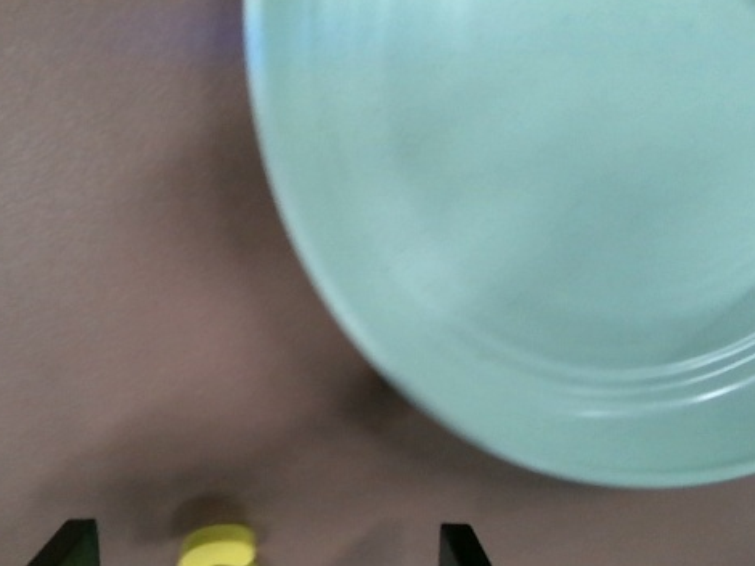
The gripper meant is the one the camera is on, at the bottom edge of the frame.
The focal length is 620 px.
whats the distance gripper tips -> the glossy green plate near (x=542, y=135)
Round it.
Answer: Straight-line range from the fingertips to the glossy green plate near (x=542, y=135): 0.12 m.
